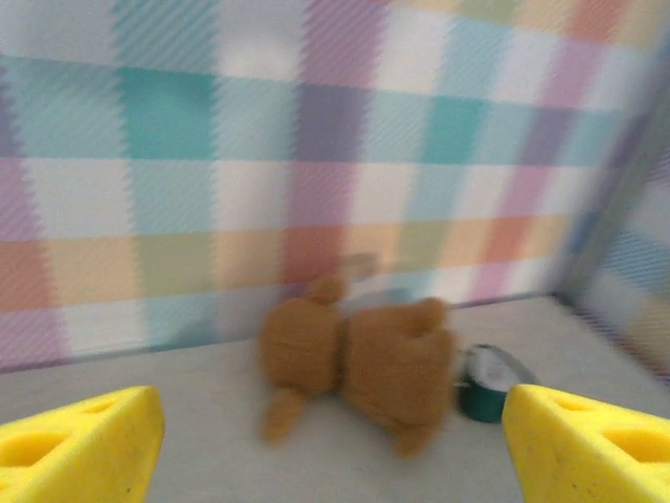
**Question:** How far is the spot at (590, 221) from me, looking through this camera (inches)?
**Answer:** Looks like 30 inches.

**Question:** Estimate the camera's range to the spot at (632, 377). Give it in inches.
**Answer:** Estimated at 24 inches.

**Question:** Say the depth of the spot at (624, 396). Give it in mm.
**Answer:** The depth is 582 millimeters.

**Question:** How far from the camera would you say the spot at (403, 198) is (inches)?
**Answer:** About 22 inches from the camera.

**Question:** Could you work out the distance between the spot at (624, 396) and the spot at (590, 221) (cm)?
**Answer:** Looks like 32 centimeters.

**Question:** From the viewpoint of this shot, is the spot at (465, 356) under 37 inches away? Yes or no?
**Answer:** Yes.

